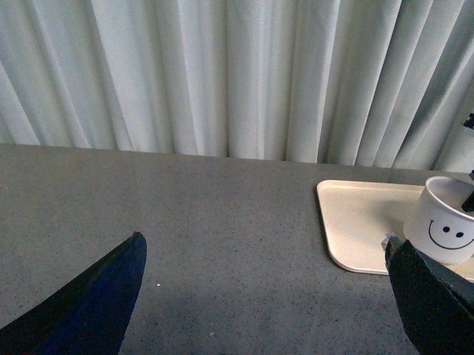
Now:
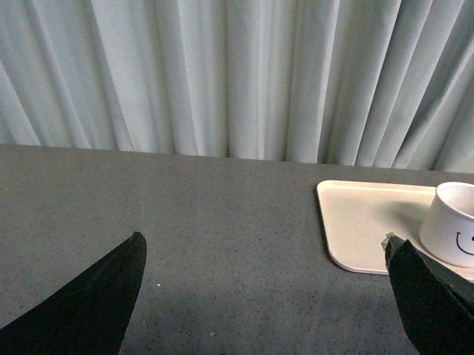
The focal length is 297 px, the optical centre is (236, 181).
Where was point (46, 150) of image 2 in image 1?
[45, 150]
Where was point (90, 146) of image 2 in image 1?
[90, 145]
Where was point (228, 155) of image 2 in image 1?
[228, 155]
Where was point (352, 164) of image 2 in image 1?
[352, 164]
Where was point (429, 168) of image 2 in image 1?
[429, 168]
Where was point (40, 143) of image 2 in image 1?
[39, 143]
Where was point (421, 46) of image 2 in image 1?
[421, 46]
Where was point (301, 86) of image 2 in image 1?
[301, 86]
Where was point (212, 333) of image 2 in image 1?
[212, 334]
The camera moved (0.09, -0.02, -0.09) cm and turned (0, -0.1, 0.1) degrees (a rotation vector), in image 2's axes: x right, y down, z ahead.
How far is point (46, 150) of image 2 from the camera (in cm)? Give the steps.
In image 1: (45, 150)
Lens distortion: small
Corrected for the turn = (45, 150) rotated by (0, 0.1, -0.1) degrees = (46, 150)
Disparity in x = 46 - 46 = 0 px, too small to triangulate
Estimated depth ≈ 75.6 cm
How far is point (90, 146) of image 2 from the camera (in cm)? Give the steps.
In image 1: (90, 145)
Lens distortion: small
Corrected for the turn = (90, 145) rotated by (0, 0.1, -0.1) degrees = (91, 145)
Disparity in x = 91 - 90 = 1 px, too small to triangulate
Estimated depth ≈ 74.4 cm
